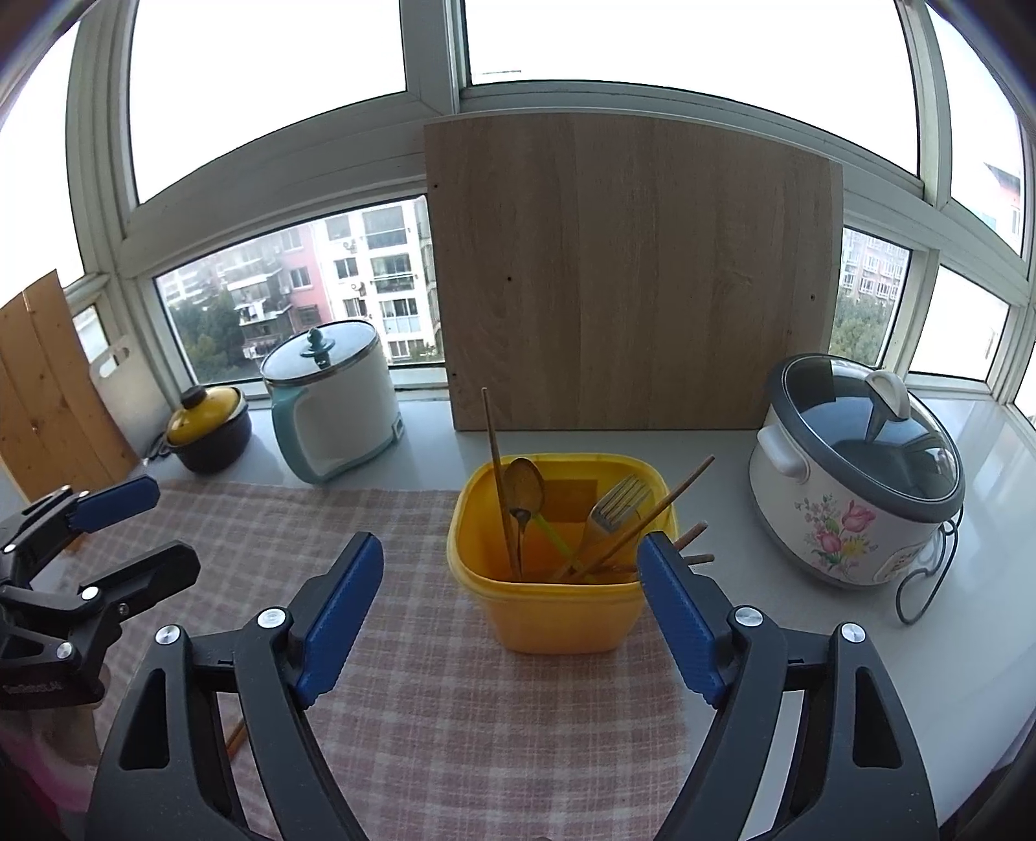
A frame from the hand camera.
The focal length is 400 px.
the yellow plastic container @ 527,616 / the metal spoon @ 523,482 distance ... 98 mm.
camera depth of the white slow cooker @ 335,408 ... 443 mm.
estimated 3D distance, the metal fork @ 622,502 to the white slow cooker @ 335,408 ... 342 mm.
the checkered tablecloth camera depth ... 250 mm.
